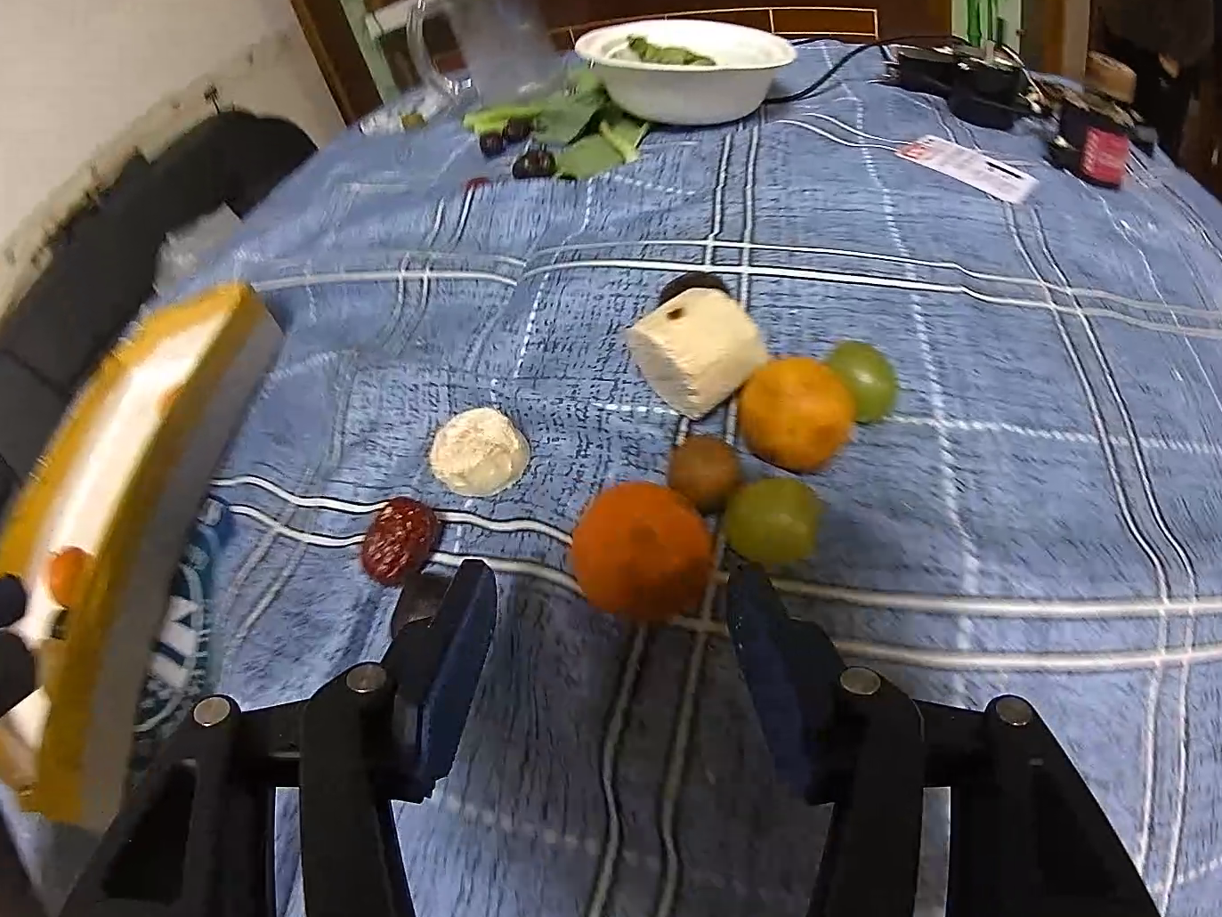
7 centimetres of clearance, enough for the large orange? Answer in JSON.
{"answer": true}

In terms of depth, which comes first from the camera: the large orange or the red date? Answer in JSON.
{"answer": "large orange"}

